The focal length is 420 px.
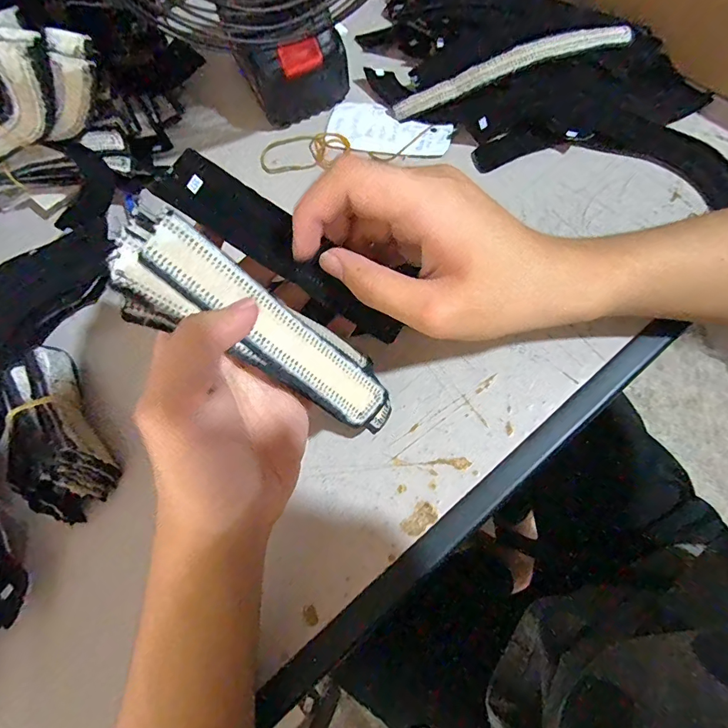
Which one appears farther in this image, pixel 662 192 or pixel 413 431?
pixel 662 192

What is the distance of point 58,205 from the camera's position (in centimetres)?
34.3

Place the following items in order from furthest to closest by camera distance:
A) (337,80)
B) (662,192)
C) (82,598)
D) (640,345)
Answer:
(337,80) > (662,192) > (640,345) > (82,598)

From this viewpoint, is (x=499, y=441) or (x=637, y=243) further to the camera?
(x=499, y=441)

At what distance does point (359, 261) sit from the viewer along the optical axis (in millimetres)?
205

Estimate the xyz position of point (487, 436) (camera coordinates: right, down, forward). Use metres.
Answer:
(0.079, 0.046, 0.269)

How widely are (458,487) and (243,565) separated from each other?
0.132 metres

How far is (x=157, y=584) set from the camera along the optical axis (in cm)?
17.4

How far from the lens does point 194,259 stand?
18.8 cm

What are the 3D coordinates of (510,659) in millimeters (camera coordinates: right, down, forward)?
(146, 295, 421)

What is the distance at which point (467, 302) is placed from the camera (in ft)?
0.630

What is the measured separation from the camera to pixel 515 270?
19.1cm

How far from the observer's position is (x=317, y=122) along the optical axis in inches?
14.21

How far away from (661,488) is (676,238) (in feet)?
1.248

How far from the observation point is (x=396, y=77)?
37.3cm

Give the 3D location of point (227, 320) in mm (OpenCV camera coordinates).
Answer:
(-57, -18, 175)

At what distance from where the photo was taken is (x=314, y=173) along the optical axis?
1.140 feet

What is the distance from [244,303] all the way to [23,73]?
20.5 centimetres

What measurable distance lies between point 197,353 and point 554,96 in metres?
0.334

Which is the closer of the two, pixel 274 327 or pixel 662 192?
pixel 274 327

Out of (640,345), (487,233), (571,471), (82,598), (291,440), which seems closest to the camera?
(487,233)

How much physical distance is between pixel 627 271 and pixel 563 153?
179 millimetres

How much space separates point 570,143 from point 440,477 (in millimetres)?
278
